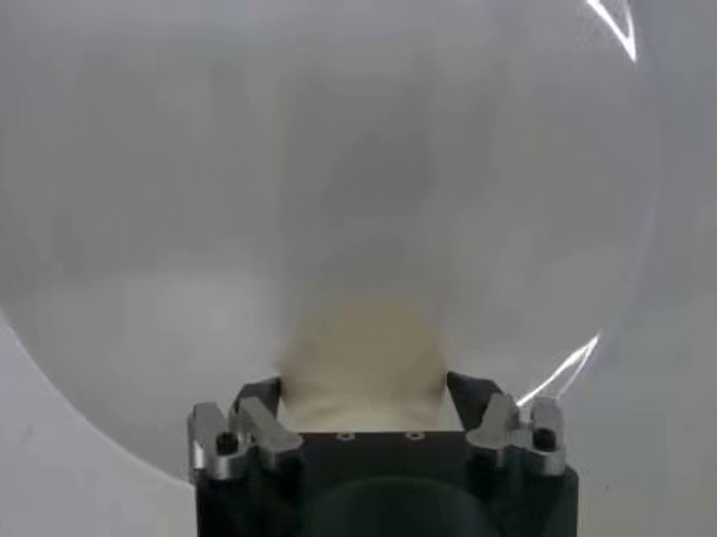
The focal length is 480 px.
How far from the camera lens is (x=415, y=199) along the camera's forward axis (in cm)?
23.8

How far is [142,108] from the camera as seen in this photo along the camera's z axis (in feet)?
0.679

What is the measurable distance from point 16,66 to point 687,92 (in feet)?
1.094

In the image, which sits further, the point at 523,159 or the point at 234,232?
the point at 523,159

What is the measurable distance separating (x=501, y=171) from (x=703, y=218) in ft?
0.464

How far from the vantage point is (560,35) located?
236mm

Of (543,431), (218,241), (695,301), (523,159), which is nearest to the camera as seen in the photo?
(543,431)

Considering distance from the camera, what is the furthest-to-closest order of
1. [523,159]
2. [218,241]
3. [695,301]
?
[695,301] → [523,159] → [218,241]

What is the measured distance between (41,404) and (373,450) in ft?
0.539

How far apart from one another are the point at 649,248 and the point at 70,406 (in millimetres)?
318

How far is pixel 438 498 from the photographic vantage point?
13.1cm

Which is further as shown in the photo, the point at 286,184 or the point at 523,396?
the point at 523,396

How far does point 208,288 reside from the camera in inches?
8.76

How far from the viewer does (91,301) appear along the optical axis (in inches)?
8.32

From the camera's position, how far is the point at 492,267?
25.0 centimetres

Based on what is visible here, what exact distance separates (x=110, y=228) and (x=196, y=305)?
51 millimetres

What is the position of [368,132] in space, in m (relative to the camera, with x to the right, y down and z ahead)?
(0.005, -0.065, 0.230)

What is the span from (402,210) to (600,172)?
0.105 metres

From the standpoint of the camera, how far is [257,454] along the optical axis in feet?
0.497

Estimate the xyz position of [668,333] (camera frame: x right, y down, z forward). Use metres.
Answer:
(0.189, 0.040, 0.295)

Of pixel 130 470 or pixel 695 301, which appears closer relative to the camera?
pixel 130 470

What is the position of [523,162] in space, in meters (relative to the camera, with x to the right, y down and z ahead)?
(0.083, -0.053, 0.245)

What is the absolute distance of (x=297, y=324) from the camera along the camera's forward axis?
0.767ft
